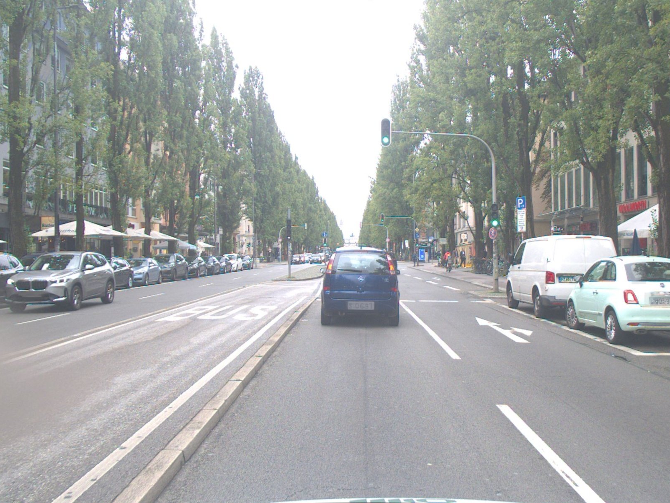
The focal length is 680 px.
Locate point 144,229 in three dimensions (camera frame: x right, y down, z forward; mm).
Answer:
(-16040, -1727, 57932)

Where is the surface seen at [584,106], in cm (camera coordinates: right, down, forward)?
(937, -520, 2498)

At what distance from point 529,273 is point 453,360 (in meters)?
8.47

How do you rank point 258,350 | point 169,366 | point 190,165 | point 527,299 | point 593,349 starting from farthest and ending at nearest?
1. point 190,165
2. point 527,299
3. point 593,349
4. point 258,350
5. point 169,366

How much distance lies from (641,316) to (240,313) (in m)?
8.64

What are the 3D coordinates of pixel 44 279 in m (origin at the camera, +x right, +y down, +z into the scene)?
(-8.19, 0.76, 19.50)

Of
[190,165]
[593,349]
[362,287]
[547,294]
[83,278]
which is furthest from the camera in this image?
[190,165]

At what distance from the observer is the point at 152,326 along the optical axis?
1332cm

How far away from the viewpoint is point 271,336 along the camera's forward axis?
11514mm

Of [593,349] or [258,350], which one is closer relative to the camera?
[258,350]

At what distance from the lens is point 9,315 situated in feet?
61.7

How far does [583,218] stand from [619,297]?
128 ft

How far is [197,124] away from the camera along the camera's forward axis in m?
61.8

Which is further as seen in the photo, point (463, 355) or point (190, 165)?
point (190, 165)

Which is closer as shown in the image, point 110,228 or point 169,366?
point 169,366

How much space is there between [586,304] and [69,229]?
122ft

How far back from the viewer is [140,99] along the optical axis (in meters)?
48.8

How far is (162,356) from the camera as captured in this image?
30.3 feet

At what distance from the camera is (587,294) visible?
13.1 m

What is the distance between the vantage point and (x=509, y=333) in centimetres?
1289

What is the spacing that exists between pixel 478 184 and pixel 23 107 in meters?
29.6

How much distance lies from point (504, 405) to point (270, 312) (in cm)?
1011

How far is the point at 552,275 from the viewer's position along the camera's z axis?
15714 mm
